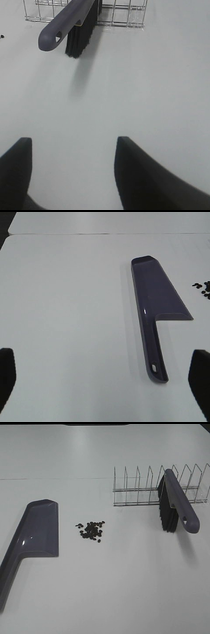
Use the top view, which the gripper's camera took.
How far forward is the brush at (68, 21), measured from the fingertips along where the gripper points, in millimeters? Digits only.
273
